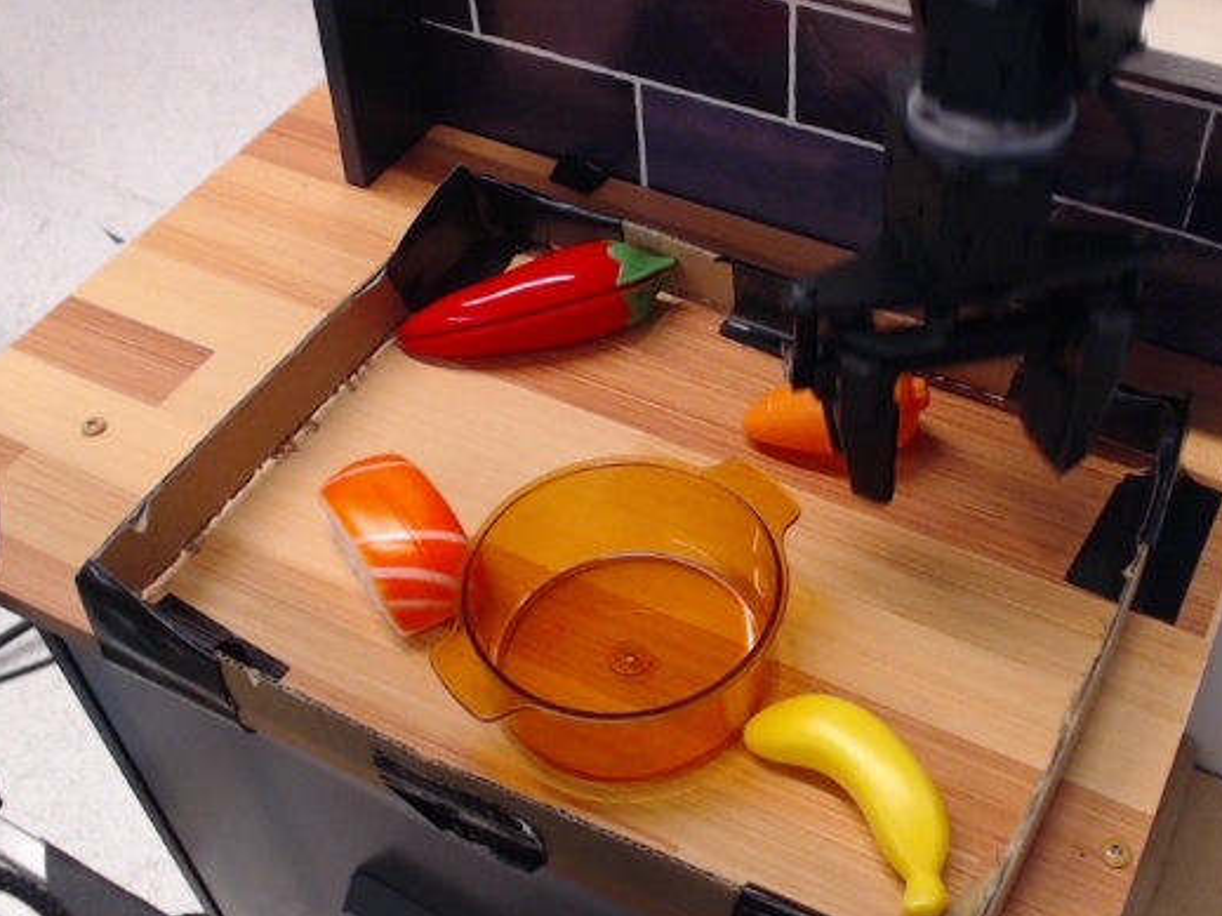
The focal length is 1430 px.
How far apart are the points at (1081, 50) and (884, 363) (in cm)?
9.2
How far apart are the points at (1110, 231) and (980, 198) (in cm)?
5.7
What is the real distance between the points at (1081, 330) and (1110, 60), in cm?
7.4
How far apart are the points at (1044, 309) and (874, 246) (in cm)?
5.0
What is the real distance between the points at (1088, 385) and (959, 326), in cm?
3.9
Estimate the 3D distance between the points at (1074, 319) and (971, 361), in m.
0.03
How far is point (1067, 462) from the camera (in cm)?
40.5
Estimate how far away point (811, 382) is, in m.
0.37
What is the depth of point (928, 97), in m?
0.34
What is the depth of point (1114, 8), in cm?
33.0
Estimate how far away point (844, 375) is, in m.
0.36
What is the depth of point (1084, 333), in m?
0.38
